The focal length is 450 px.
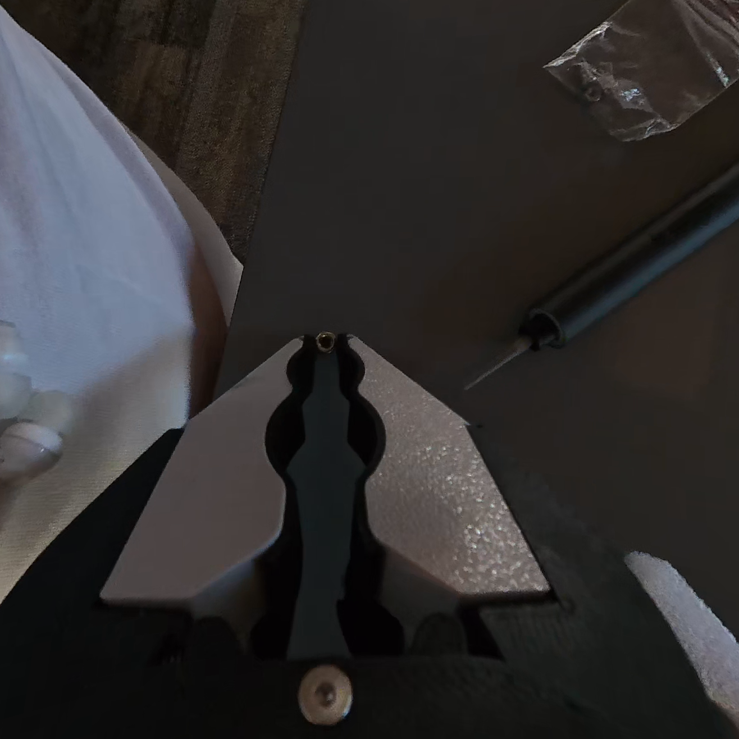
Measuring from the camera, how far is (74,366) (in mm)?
125

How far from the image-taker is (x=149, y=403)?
141 millimetres

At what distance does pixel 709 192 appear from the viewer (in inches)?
6.44

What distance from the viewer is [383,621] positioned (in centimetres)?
14.2

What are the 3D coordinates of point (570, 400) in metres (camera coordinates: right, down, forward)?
(0.067, 0.011, 0.159)

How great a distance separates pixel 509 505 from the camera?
0.080 metres

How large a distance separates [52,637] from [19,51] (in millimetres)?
163

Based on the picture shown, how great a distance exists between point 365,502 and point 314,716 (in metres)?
0.033

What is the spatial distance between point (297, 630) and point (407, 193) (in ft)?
0.501

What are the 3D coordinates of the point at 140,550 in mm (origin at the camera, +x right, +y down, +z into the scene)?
(-36, 28, 67)

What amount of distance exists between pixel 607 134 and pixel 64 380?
0.659 ft

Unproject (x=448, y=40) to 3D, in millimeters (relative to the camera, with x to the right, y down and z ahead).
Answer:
(29, -122, 175)

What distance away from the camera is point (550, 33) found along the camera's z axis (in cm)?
17.9

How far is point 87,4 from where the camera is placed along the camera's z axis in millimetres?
1309

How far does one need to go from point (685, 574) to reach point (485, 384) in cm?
8.7

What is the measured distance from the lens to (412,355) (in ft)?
0.516

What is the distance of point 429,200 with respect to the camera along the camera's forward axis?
166mm

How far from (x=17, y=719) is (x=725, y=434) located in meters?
0.196
